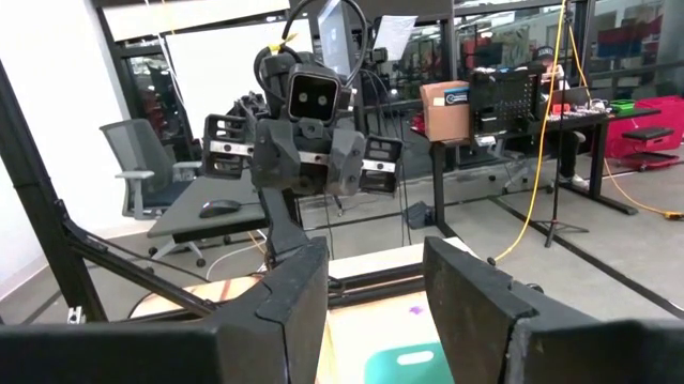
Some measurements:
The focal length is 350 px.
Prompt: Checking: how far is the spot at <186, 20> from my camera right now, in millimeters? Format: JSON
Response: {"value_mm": 3001}

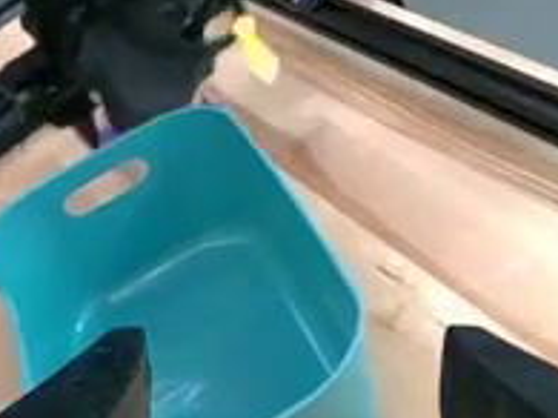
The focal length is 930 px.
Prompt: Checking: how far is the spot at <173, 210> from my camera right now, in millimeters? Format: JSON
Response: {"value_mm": 488}

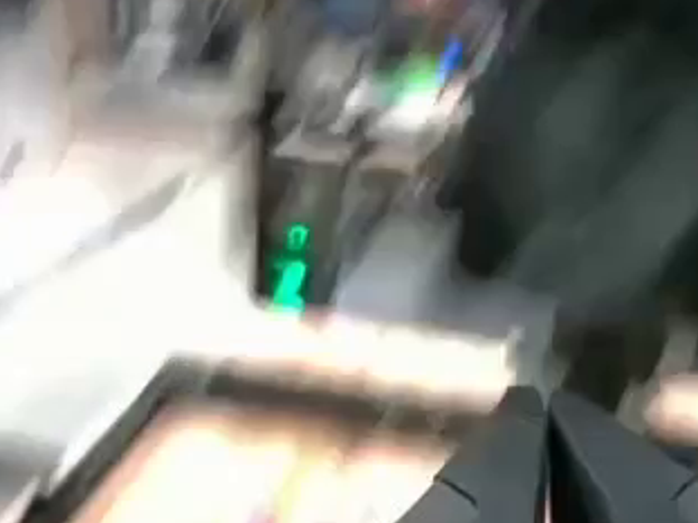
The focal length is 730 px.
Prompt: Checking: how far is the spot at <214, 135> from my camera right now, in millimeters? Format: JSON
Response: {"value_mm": 4333}

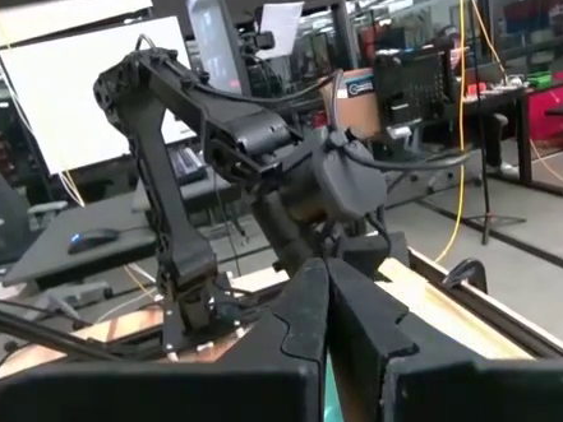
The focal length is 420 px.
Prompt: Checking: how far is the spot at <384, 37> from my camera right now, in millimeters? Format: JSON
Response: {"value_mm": 3675}

